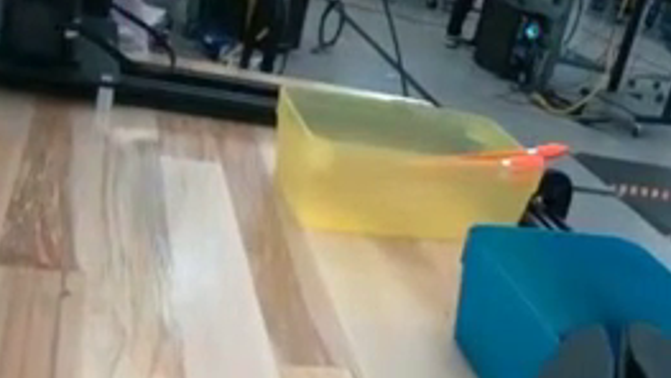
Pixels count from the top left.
Depth to the point at [639, 177], please. In millimeters, please. No need to be exact. Use a full sentence.
=> The point at [639, 177] lies at roughly 3891 mm from the camera.
depth of the point at [320, 134]
In millimeters, please. No need to be exact. Use a full sentence.
=> As far as I can tell, the point at [320, 134] is 681 mm from the camera.
Please give distance of the point at [136, 144] from the point at [197, 254]. In millimeters, please. No need to be exact. Use a full sentence.
=> Going straight from the point at [136, 144] to the point at [197, 254] covers 173 mm.
